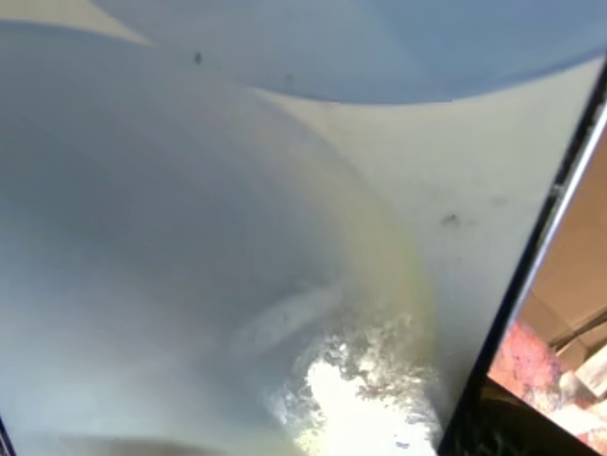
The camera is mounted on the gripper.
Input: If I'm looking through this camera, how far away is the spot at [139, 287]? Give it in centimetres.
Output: 6.9 centimetres
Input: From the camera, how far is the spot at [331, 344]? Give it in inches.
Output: 3.0 inches
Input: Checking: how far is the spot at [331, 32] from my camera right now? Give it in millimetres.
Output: 53 millimetres
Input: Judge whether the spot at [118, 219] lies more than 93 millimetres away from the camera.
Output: no
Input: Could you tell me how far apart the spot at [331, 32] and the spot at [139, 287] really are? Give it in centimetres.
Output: 3.8 centimetres
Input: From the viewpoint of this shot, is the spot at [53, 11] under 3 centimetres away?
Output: no
